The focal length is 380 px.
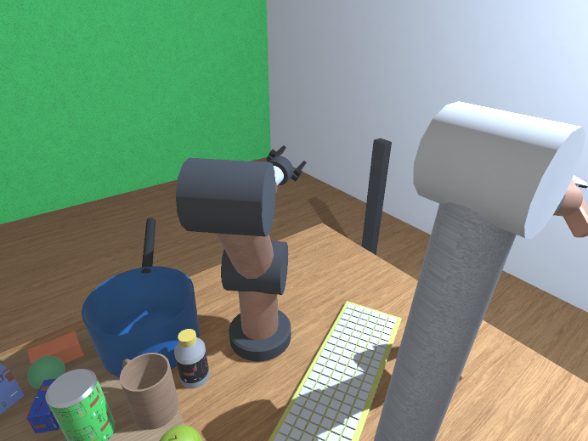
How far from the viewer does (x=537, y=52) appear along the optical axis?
203.4 centimetres

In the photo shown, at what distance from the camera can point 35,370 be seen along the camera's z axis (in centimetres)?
67.2

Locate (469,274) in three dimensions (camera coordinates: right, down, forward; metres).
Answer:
(0.115, 0.035, 0.246)

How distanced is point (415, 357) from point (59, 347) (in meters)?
0.714

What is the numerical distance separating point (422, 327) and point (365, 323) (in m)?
0.559

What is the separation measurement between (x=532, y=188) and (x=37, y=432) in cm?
77.7

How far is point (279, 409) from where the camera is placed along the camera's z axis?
0.658 metres

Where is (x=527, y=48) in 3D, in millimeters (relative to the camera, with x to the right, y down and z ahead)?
(1273, -938, 2067)

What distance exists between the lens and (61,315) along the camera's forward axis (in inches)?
86.46

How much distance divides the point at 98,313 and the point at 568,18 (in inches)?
94.41

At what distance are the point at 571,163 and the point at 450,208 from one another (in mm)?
71

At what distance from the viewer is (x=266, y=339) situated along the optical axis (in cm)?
75.3

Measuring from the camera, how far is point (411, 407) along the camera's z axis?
1.010ft

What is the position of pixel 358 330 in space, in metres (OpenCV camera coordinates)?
(0.136, 0.234, 0.797)

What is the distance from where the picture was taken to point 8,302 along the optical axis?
7.535 feet

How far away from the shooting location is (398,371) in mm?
313

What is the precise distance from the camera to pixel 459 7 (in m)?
2.293
